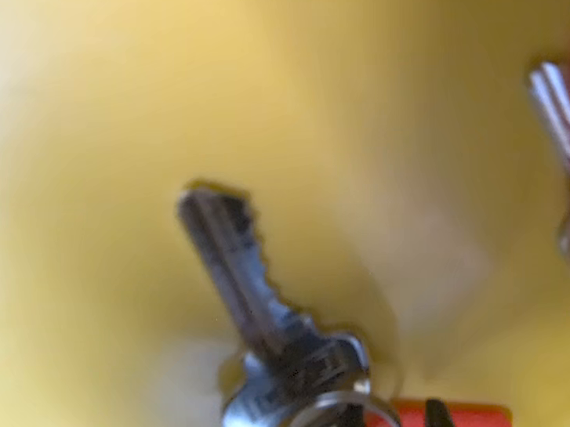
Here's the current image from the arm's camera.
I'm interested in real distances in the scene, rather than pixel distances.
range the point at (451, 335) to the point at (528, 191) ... 1.3 inches
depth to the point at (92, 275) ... 3.1 inches
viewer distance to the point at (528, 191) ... 3.6 inches
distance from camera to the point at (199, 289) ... 3.3 inches
